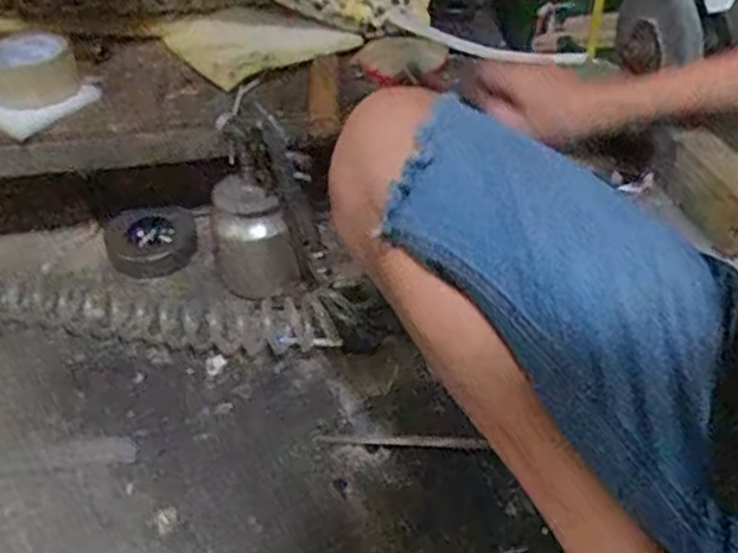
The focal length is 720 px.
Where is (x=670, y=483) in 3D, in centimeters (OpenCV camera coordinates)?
(16.5, 11.3, 39.5)

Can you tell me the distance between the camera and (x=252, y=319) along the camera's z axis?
81.1 centimetres

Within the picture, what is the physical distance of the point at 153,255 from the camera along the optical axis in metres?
0.882

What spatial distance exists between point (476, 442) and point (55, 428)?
0.412m

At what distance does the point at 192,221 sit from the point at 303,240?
230mm

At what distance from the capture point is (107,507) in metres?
0.662

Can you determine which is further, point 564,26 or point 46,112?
point 564,26

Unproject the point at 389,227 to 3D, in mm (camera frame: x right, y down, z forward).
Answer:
(13, -31, 462)

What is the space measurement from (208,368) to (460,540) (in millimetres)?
321

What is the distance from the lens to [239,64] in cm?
85.2

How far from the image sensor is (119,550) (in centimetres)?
63.4

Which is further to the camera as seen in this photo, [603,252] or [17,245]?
[17,245]

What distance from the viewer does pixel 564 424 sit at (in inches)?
17.10

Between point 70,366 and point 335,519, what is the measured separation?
1.122 ft

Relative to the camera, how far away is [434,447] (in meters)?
0.693

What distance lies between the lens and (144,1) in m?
0.926

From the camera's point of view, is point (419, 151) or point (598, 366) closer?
point (598, 366)

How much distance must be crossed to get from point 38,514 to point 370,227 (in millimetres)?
425

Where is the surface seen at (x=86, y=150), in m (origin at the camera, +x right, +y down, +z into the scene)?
(-0.312, -0.139, 0.797)

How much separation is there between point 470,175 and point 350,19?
50.0 centimetres

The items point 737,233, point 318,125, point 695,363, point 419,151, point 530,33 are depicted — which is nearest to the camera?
point 695,363

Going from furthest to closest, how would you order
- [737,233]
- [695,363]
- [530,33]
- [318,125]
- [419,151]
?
[530,33] → [737,233] → [318,125] → [419,151] → [695,363]

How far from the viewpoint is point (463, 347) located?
19.02 inches
